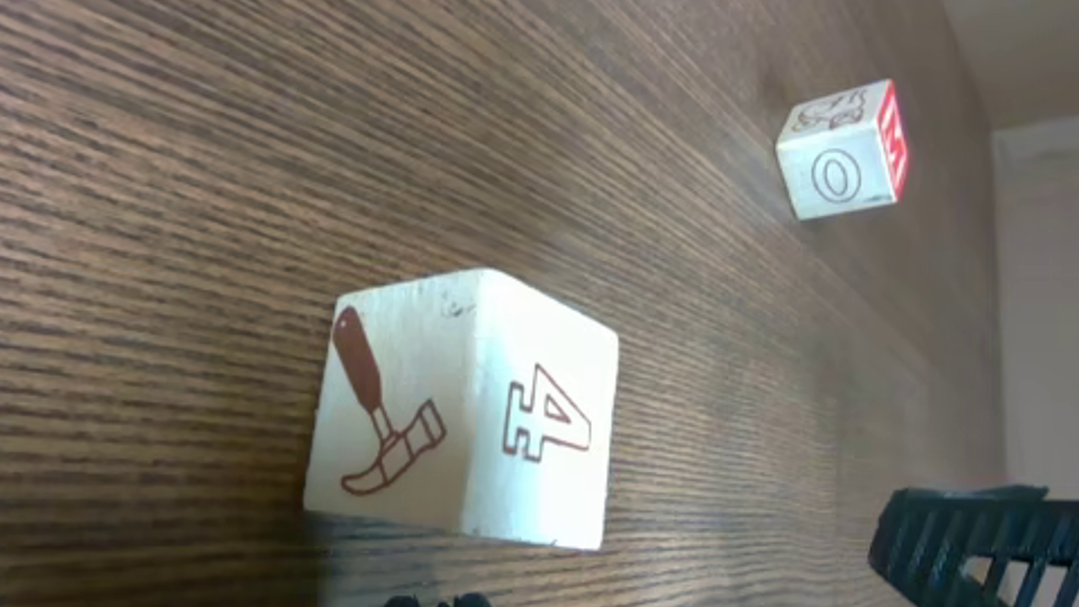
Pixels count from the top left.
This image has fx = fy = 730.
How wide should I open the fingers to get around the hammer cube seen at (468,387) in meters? 0.039 m wide.
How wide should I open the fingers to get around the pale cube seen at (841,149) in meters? 0.039 m wide.
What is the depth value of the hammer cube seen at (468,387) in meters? About 0.082 m from the camera.
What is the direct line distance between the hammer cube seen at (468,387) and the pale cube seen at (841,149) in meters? It's about 0.204 m.
